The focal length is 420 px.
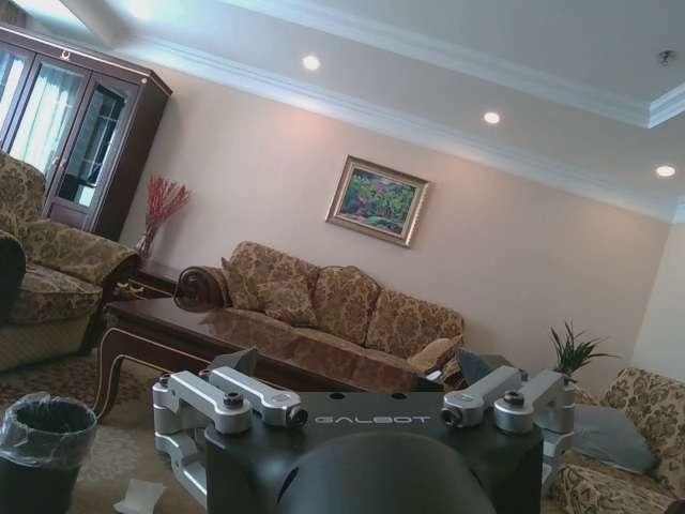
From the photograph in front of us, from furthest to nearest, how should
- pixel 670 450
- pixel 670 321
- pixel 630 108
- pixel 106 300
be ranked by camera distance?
pixel 670 321, pixel 630 108, pixel 106 300, pixel 670 450

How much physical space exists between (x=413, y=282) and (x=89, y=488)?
2865 mm

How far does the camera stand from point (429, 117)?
3.687 m

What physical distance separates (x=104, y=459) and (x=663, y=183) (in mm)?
4309

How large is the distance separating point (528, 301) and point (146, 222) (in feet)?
11.286

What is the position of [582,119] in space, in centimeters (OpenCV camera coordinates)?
(173.6, -99.6, 292.1)

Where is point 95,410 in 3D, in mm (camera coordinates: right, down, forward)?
(-996, 622, 1708)

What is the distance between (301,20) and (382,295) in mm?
2133

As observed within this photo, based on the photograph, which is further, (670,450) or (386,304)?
(386,304)

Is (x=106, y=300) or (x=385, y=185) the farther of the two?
(x=385, y=185)

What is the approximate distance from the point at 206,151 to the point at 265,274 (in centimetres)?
134.8

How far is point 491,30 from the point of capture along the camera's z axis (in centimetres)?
251.7

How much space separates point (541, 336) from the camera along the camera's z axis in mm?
3650

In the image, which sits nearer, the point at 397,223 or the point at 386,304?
the point at 386,304

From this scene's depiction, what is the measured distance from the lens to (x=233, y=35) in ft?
11.024

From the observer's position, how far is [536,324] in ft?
12.005

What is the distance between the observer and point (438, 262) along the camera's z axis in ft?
12.226

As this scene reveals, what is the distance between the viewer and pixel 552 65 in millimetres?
2654

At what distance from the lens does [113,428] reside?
173.2cm

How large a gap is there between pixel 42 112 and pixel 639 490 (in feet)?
15.561

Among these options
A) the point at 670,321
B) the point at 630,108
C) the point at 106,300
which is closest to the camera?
the point at 106,300

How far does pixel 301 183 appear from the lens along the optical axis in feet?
12.475

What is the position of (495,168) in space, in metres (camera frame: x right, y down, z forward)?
(1.427, -0.828, 3.761)
